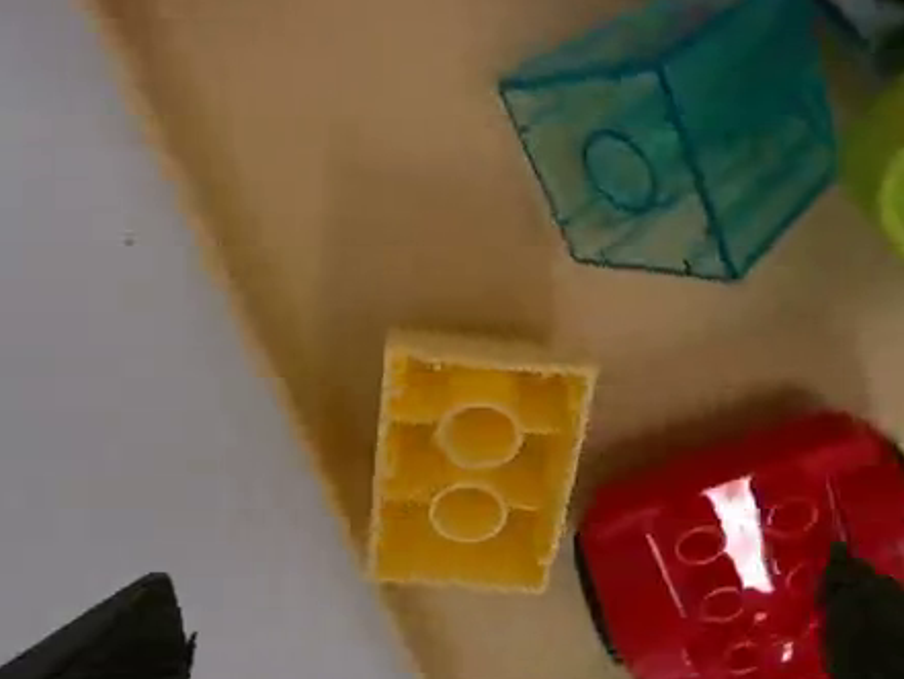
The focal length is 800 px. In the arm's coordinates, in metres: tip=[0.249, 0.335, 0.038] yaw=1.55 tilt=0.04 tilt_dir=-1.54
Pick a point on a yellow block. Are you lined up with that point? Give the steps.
Yellow block: at (484, 419)
Spot straight below the gripper: (513, 425)
Gap right in the image ≈ -0.005 m
Gap up in the image ≈ -0.001 m
Image right, in the arm's axes = (cos(yaw), sin(yaw)) = (cos(1.55), sin(1.55)) = (0.021, 1.000)
Image up, in the arm's axes = (-sin(yaw), cos(yaw)) = (-1.000, 0.021)
Move = gap right × image right + gap up × image up = -0.005 × (0.021, 1.000) + (-0.001) × (-1.000, 0.021) = (0.001, -0.005) m
New position = tip + move = (0.249, 0.335) + (0.001, -0.005) = (0.250, 0.330) m
Distance to move = √(0.001² + (-0.005)²) = 0.005 m
Lined up (within 0.02 m)? 0.005 < 0.02, so yes
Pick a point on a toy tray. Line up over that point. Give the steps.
Toy tray: at (310, 54)
Spot straight below the gripper: (513, 425)
Gap right in the image ≈ -0.032 m
Gap up in the image ≈ 0.055 m
Image right, in the arm's axes = (cos(yaw), sin(yaw)) = (cos(1.55), sin(1.55)) = (0.021, 1.000)
Image up, in the arm's axes = (-sin(yaw), cos(yaw)) = (-1.000, 0.021)
Move = gap right × image right + gap up × image up = -0.032 × (0.021, 1.000) + 0.055 × (-1.000, 0.021) = (-0.056, -0.031) m
New position = tip + move = (0.249, 0.335) + (-0.056, -0.031) = (0.193, 0.304) m
Distance to move = √((-0.056)² + (-0.031)²) = 0.064 m
Lined up before the move (within 0.02 m)? 0.064 ≥ 0.02, so no
